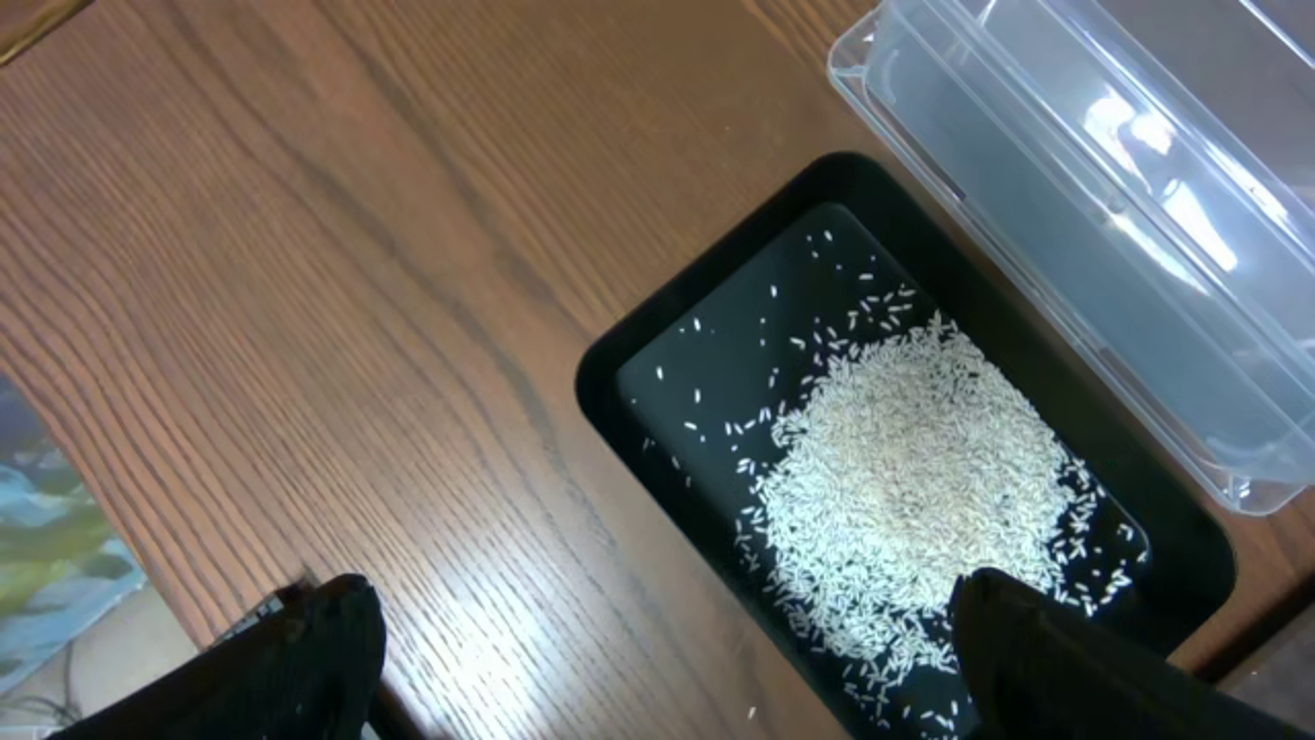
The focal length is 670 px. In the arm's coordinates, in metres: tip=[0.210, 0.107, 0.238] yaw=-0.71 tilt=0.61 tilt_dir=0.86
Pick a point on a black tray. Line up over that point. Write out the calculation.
Black tray: pixel (843, 214)
Going straight down, the gripper lands at: (660, 510)
Error right in the picture: about 0.097 m
Error up in the picture: about 0.156 m
Picture right, in the arm's axes = (cos(yaw), sin(yaw)) = (cos(-0.71), sin(-0.71)) = (0.758, -0.652)
Picture up, in the arm's axes = (-sin(yaw), cos(yaw)) = (0.652, 0.758)
Move = error right * picture right + error up * picture up = 0.097 * (0.758, -0.652) + 0.156 * (0.652, 0.758) = (0.175, 0.055) m
Goal = tip + move = (0.210, 0.107) + (0.175, 0.055) = (0.385, 0.162) m
Distance to move = sqrt(0.175^2 + 0.055^2) = 0.183 m
Lined up before moving (within 0.02 m)? 0.183 >= 0.02, so no
